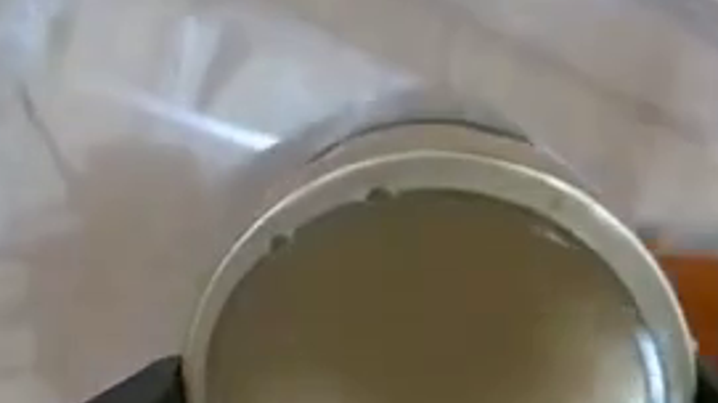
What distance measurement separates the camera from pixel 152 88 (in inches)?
8.16

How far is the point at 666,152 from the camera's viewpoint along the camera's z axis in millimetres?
245

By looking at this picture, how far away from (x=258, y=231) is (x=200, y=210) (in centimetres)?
12.1

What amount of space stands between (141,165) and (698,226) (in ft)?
0.514

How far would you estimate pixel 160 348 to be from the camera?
20.7cm

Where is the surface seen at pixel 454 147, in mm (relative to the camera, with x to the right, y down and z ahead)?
(10, -6, 92)

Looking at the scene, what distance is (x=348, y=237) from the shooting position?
92 mm

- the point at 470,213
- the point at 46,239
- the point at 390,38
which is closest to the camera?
the point at 470,213

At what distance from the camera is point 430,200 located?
0.091m

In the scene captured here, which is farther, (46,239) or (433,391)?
(46,239)

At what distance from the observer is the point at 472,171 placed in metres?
0.090

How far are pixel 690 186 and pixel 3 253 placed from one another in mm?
186

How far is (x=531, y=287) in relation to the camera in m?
0.091

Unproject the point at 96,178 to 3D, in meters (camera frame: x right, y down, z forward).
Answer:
(-0.063, -0.005, 0.203)

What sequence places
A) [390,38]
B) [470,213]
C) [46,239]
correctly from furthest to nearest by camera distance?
[390,38], [46,239], [470,213]

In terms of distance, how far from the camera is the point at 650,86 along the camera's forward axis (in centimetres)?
24.4

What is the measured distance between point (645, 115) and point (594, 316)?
166mm

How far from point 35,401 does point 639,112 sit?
177 mm

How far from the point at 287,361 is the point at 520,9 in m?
0.164

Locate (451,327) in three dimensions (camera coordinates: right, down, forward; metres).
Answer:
(0.010, 0.014, 0.092)

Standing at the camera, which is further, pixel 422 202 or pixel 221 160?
pixel 221 160

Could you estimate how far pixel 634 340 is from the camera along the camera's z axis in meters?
0.091

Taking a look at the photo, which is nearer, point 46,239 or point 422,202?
point 422,202
